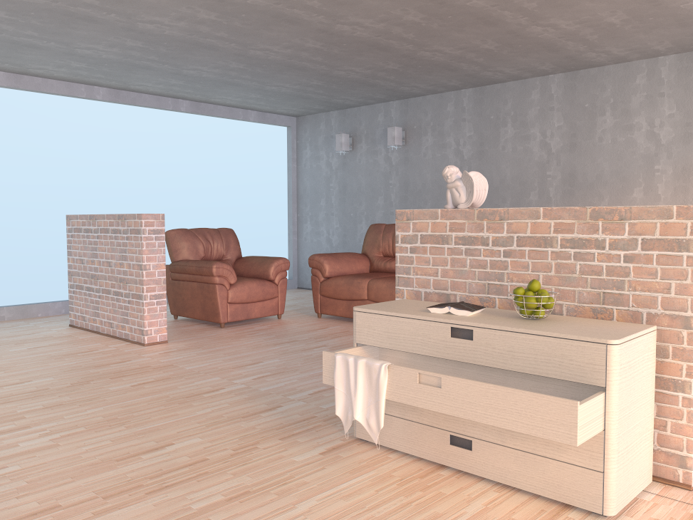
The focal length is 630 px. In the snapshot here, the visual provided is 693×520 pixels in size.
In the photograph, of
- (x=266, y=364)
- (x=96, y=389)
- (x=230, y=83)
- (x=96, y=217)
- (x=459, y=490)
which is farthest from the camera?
(x=230, y=83)

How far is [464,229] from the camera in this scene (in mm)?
2958

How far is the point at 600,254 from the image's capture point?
2.52 metres

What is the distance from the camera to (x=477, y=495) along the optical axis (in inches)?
90.7

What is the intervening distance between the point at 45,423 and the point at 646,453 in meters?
2.73

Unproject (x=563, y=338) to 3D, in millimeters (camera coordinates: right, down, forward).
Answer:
(748, 272, 2177)

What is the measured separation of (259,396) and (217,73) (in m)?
3.87

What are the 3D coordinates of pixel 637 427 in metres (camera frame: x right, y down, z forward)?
(1.03, 0.59, 2.23)

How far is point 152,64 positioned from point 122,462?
438 cm

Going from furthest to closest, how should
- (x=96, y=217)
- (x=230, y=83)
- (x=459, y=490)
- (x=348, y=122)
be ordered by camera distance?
(x=348, y=122)
(x=230, y=83)
(x=96, y=217)
(x=459, y=490)

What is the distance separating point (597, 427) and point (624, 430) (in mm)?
155

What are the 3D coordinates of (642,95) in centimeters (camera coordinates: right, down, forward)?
(274, -153, 583)

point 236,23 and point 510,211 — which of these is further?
point 236,23

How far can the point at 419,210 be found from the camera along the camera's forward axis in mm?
3127

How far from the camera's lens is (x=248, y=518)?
213 cm

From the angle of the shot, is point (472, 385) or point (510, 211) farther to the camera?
point (510, 211)

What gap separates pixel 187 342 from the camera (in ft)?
17.1

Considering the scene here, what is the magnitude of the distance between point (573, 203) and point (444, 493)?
15.3ft

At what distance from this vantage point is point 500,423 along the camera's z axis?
83.4 inches

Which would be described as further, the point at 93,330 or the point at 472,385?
the point at 93,330

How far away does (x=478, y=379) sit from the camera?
8.45 feet

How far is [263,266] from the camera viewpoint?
634 cm

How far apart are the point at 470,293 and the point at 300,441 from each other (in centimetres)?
104
